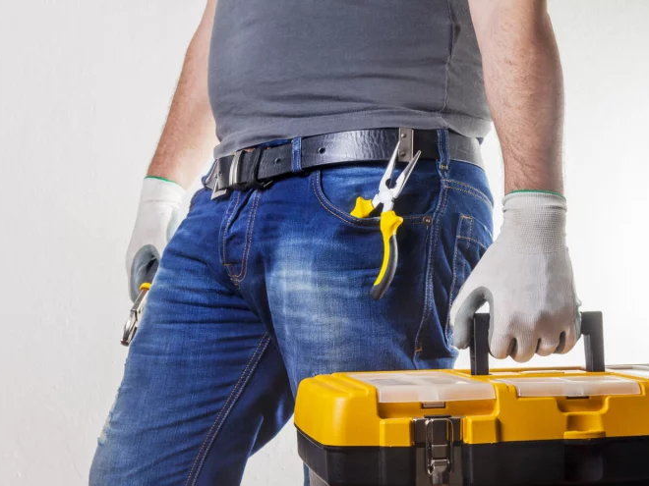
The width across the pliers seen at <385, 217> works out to 0.2 feet.
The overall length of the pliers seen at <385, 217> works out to 0.6 feet.
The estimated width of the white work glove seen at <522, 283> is 0.4 feet.
